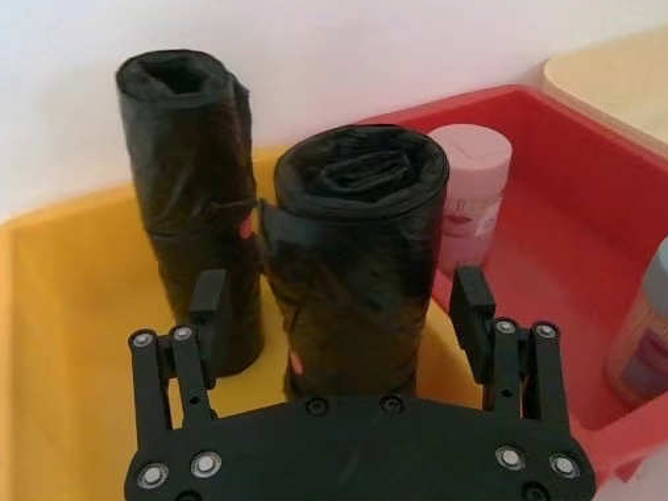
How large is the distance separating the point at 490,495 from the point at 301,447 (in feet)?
0.122

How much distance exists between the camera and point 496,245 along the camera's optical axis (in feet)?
1.215

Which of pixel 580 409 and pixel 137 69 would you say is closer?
pixel 137 69

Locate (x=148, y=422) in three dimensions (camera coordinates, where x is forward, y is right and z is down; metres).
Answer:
(0.129, -0.046, 0.043)

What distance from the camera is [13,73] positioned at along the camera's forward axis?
0.237m

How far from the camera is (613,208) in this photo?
0.349m

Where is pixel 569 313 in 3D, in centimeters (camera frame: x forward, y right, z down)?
(32.2, 14.5, 3.8)

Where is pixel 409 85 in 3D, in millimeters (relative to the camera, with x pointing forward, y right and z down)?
(364, 53, -117)

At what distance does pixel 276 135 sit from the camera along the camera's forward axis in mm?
330

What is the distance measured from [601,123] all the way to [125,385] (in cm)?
34.6

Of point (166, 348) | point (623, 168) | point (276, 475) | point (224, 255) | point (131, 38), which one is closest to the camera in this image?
point (276, 475)

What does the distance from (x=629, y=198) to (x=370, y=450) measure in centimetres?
30.4

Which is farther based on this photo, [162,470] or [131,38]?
[131,38]

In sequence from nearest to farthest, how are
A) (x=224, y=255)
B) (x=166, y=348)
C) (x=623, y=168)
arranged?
(x=166, y=348)
(x=224, y=255)
(x=623, y=168)

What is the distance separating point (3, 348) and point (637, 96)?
1.833ft

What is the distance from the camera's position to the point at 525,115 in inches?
15.73

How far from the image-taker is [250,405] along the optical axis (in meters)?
0.275

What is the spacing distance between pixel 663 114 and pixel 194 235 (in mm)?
517

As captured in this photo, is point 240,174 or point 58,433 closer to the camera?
point 240,174

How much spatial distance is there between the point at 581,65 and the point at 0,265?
18.07 inches

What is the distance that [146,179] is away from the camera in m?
0.203

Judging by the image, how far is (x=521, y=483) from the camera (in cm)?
9.9

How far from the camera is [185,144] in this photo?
7.36 inches
